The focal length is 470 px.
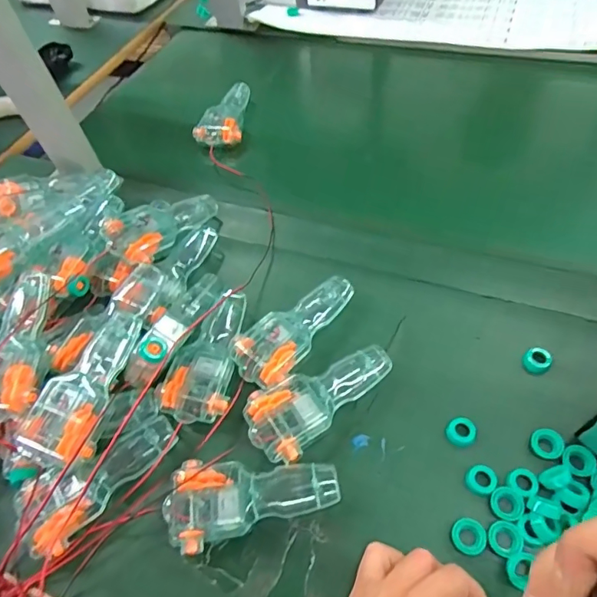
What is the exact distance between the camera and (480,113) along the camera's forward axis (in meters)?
1.27

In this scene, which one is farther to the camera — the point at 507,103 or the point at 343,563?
the point at 507,103

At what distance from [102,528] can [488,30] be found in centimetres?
81.9

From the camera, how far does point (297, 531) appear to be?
342 mm

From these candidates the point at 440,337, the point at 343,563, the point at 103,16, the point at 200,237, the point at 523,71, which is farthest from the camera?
the point at 523,71

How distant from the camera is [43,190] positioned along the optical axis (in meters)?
0.53

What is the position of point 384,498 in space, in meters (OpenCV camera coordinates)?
(0.064, 0.149, 0.352)

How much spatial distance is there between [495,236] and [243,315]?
3.935 ft

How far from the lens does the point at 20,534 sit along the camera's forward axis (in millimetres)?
335

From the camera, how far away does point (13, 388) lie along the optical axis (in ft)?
1.21

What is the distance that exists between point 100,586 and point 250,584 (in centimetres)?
11.0

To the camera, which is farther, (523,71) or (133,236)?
(523,71)

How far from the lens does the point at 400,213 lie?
1.45m

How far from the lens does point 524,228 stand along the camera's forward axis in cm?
152.6

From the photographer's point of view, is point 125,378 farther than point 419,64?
No

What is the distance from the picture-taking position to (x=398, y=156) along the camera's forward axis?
4.486 ft

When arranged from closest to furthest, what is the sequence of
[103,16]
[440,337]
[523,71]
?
[440,337] → [103,16] → [523,71]

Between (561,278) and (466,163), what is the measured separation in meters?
0.98

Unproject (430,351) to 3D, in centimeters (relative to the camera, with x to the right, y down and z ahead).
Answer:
(11.7, 4.7, 42.0)

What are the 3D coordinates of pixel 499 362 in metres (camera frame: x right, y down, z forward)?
(0.174, 0.055, 0.408)

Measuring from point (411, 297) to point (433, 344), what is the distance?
2.11 inches

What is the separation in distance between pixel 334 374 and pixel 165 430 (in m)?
0.14

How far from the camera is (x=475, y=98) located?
1251mm
